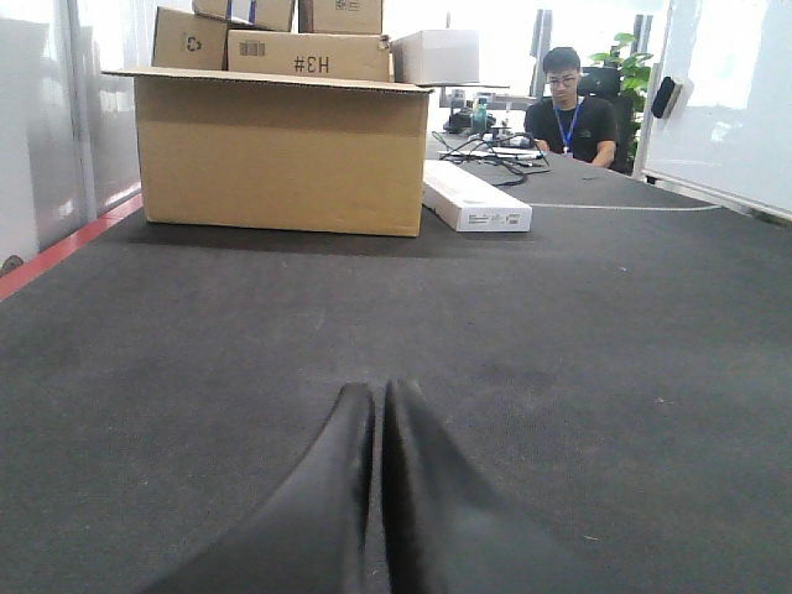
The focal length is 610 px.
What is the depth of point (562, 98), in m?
3.118
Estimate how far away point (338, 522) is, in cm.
7.1
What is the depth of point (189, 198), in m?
0.995
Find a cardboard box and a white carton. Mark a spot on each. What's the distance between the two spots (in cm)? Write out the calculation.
Cardboard box: at (243, 149), depth ≈ 96.7 cm
White carton: at (463, 198), depth ≈ 114.1 cm
Offset in the image plane ≈ 37.5 cm
Depth offset = 114.1 − 96.7 = 17.4 cm
Distance = √(offset in the image plane² + depth offset²) = √(37.5² + 17.4²) = 41.3 cm
